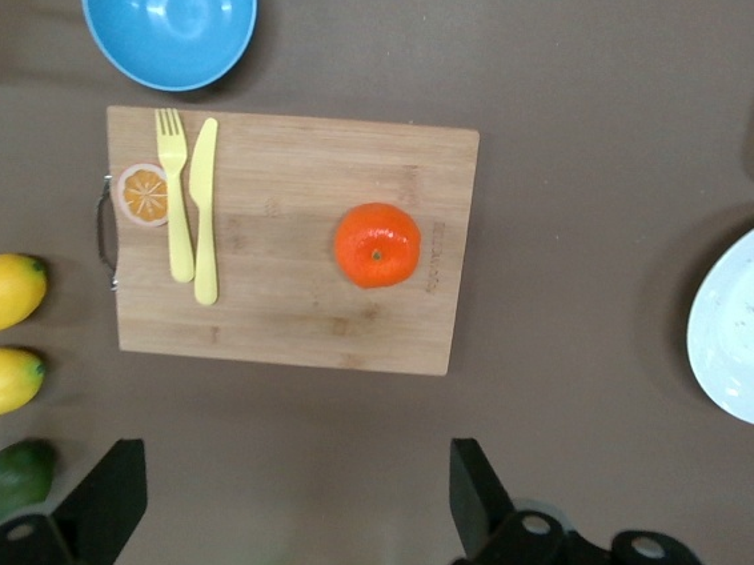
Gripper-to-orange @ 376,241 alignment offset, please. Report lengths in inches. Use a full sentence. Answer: In the plane perpendicular to the gripper's axis, the tool must move to align with the orange @ 376,241 by 1.8 inches right and 2.0 inches up.
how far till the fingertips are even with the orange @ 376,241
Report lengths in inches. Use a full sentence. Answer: Projected onto the approach axis, the distance from the fingertips to the orange @ 376,241 comes to 10.1 inches.
